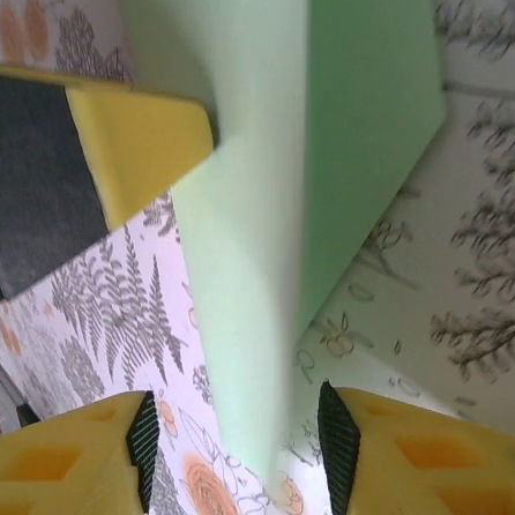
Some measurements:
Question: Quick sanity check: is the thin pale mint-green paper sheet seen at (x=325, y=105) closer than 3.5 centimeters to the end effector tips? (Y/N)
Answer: N

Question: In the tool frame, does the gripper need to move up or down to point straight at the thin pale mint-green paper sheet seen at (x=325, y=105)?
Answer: up

